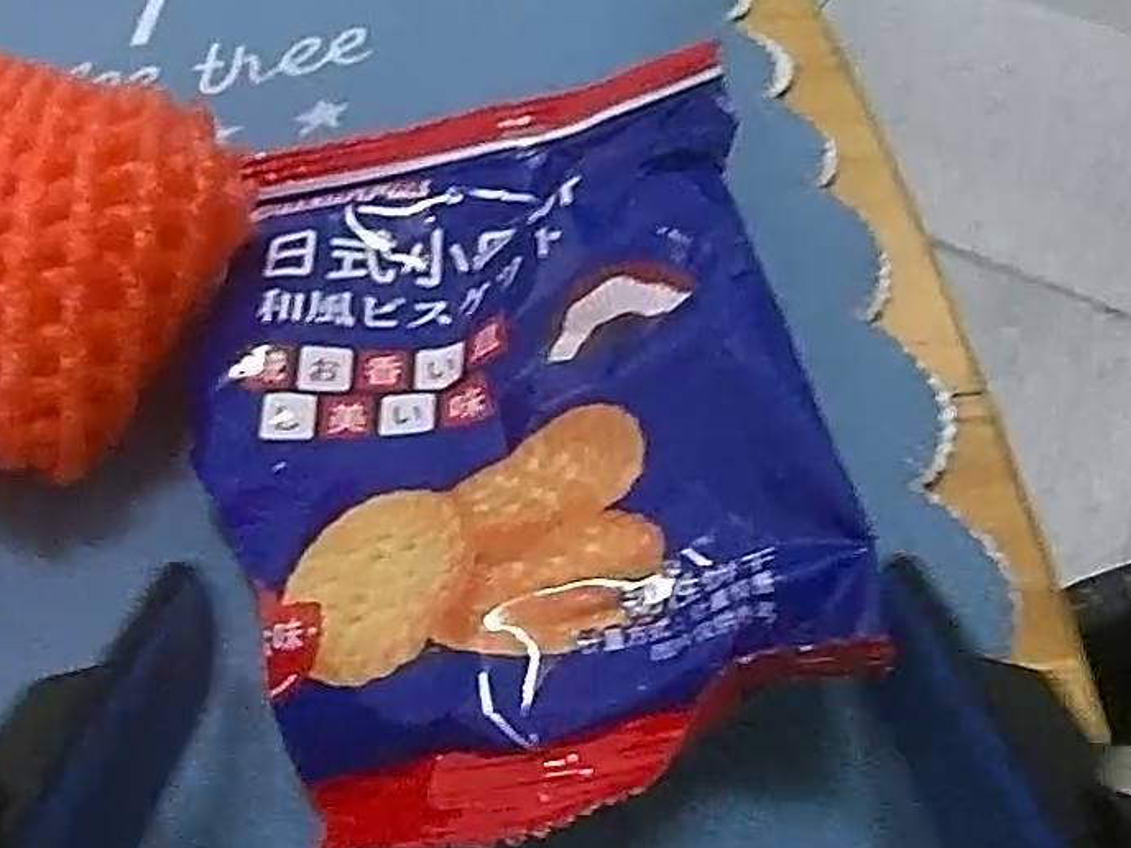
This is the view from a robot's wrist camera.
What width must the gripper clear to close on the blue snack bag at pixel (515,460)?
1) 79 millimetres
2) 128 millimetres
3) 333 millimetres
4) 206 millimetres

1)

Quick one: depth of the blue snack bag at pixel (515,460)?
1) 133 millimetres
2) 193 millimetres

1)

